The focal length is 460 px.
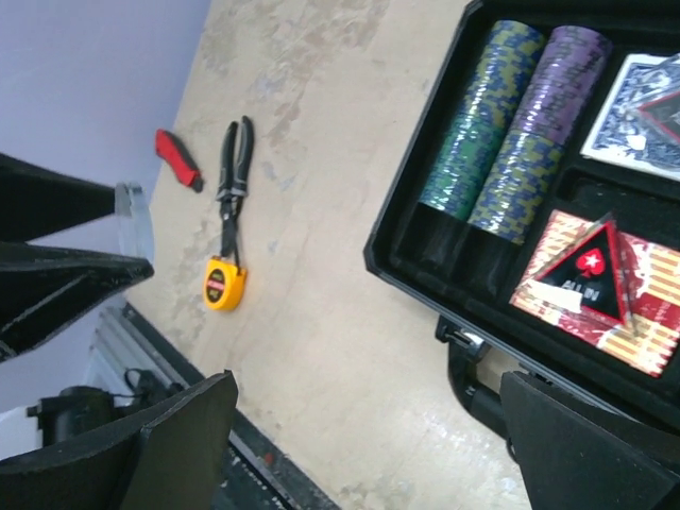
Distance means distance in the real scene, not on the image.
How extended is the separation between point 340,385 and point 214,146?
0.39m

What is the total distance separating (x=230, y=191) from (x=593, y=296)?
445mm

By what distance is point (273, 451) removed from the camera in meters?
0.46

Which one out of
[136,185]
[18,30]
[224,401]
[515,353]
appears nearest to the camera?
[224,401]

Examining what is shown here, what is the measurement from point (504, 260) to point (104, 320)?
0.70m

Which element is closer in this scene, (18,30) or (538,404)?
(538,404)

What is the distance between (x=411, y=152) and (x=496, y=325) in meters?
0.14

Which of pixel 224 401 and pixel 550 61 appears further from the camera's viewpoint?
pixel 550 61

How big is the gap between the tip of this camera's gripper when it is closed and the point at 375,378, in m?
0.25

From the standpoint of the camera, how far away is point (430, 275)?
320mm

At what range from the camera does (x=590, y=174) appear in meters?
0.27

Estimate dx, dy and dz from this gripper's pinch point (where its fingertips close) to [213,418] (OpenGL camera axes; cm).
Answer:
(-4.2, -0.5, 2.2)

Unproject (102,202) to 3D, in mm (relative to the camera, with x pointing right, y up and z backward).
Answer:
(-148, 33, -300)

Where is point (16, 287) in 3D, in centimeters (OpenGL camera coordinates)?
(-15.9, -1.6, -23.7)

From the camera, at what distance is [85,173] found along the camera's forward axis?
70.0cm

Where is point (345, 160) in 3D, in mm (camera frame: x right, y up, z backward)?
(7, 93, -459)

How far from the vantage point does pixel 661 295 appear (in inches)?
9.01

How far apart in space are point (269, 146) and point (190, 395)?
0.47 metres

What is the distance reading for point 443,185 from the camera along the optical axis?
31.7 centimetres

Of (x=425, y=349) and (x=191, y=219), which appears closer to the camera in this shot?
(x=425, y=349)

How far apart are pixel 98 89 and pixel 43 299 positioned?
1.772ft

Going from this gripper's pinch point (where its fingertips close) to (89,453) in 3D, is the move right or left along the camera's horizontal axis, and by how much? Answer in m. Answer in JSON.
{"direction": "left", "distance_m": 0.049}

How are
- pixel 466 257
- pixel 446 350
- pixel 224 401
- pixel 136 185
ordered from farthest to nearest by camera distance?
pixel 446 350 → pixel 466 257 → pixel 136 185 → pixel 224 401

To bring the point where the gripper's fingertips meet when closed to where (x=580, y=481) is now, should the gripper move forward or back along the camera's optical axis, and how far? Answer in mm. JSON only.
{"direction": "back", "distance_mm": 59}

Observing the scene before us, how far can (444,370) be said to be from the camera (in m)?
0.34

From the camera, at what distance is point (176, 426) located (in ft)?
0.33

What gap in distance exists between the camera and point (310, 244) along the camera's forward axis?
0.47m
